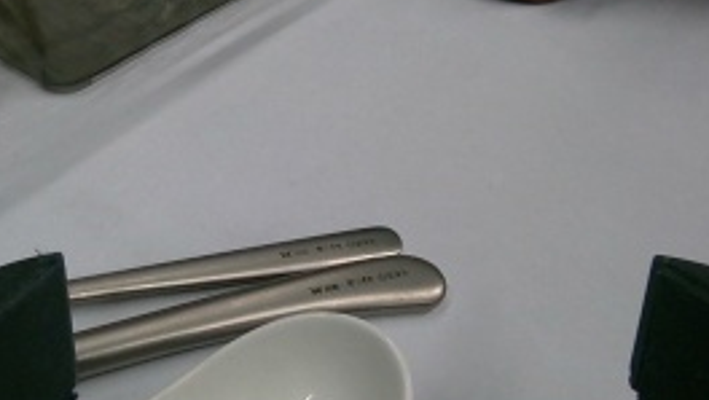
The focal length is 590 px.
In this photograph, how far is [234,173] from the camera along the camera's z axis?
0.193 meters

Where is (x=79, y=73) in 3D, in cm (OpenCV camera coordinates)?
(-10.1, -4.6, 20.8)

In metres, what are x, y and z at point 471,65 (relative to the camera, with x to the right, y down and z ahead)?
(0.050, -0.058, 0.264)

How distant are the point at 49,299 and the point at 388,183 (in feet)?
0.462

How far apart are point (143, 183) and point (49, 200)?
0.094 ft

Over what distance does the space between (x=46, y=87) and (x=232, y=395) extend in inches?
5.69

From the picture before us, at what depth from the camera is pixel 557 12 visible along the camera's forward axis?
315 mm

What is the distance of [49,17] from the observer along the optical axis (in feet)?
0.622

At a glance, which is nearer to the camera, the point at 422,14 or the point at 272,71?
the point at 272,71

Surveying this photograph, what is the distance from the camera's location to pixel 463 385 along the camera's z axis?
15.1 cm

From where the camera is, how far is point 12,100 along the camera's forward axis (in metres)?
0.200

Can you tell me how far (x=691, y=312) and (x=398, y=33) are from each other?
21.8 centimetres

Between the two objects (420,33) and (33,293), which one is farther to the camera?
(420,33)

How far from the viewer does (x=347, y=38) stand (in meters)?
0.264

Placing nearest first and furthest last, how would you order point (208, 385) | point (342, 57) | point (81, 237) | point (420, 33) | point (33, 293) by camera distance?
point (33, 293) → point (208, 385) → point (81, 237) → point (342, 57) → point (420, 33)

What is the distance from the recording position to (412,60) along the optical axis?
260 millimetres

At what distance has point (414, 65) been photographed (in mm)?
257

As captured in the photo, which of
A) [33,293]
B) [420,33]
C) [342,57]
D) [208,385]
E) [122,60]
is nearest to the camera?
[33,293]

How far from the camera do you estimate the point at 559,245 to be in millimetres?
195

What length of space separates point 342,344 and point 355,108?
119 millimetres

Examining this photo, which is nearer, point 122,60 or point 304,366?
point 304,366

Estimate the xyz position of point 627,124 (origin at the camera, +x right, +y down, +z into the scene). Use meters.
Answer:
(0.110, -0.030, 0.251)

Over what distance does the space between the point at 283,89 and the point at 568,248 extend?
0.119m
